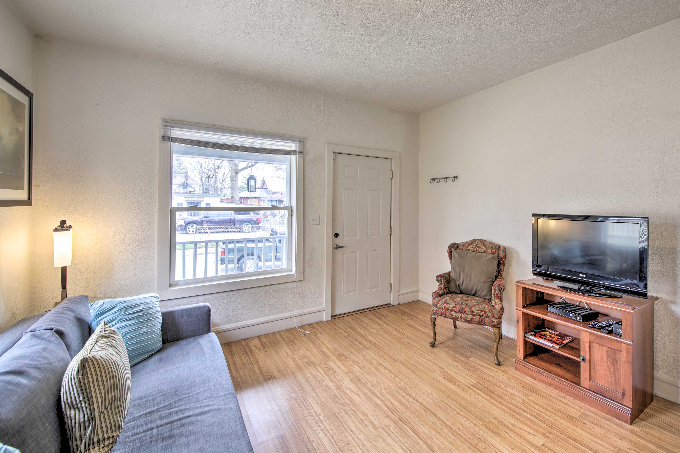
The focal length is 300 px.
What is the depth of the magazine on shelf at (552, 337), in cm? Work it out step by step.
Endpoints: (524, 335), (574, 338)
Real size ≈ 39.7 cm
Size in the image = √((574 − 524)² + (338 − 335)²) = 50 px
Depth = focal length × real size ÷ size in the image = 300 × 39.7 ÷ 50 = 238.2 cm
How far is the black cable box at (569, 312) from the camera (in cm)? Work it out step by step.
Endpoints: (548, 303), (595, 318)
Real size ≈ 35.5 cm
Size in the image = √((595 − 548)² + (318 − 303)²) = 49 px
Depth = focal length × real size ÷ size in the image = 300 × 35.5 ÷ 49 = 217.3 cm
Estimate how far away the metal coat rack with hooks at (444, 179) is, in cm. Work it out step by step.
Endpoints: (429, 180), (458, 178)
Real size ≈ 35.7 cm
Size in the image = √((458 − 429)² + (180 − 178)²) = 29 px
Depth = focal length × real size ÷ size in the image = 300 × 35.7 ÷ 29 = 369.3 cm
